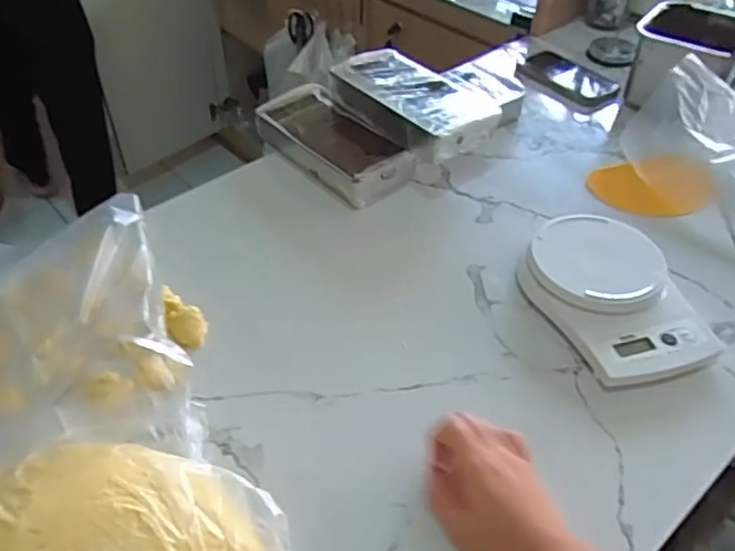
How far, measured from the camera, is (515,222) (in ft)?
2.29

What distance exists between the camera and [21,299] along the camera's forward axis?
0.58 m

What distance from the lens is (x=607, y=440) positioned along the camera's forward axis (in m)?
0.52

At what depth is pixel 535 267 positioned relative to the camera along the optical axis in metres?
0.61

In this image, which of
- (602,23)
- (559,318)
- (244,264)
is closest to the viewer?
(559,318)

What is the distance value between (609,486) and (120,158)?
1732 mm

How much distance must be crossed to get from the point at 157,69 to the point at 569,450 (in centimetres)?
172.9

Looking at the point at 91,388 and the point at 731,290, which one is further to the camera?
the point at 731,290

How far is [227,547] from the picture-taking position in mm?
403

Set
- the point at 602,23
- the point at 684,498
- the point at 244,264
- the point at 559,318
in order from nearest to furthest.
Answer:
1. the point at 684,498
2. the point at 559,318
3. the point at 244,264
4. the point at 602,23

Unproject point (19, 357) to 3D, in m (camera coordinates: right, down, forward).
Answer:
(-0.310, 0.073, 0.532)

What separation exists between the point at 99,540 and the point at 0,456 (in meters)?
0.12

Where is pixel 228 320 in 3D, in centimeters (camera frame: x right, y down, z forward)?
(-13.7, 4.4, 59.9)

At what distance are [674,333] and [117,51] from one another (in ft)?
5.49

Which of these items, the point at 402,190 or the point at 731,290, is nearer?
the point at 731,290

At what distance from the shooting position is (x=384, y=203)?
725 millimetres

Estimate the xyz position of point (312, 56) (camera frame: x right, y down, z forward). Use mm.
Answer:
(-124, -492, 1384)

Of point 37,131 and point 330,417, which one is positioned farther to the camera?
point 37,131

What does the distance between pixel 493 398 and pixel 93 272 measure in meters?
0.39

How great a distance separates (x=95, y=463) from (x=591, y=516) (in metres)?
0.37

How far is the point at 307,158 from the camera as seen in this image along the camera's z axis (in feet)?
2.47

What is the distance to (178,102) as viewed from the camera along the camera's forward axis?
76.67 inches

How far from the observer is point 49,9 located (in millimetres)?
1398
